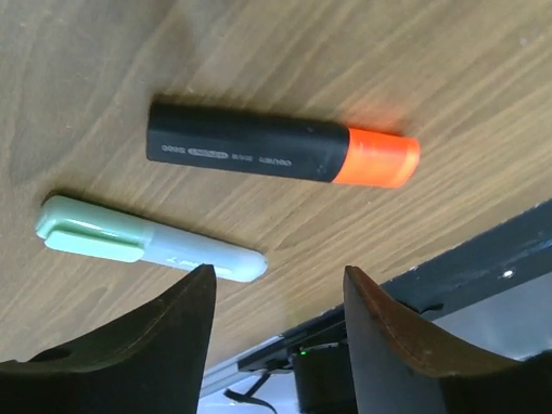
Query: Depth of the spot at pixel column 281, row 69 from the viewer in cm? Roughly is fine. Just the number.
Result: 15
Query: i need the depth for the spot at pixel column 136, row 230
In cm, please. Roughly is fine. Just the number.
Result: 20
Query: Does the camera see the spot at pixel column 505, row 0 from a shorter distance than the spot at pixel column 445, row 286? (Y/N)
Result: Y
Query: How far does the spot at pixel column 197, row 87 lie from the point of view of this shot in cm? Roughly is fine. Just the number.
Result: 15
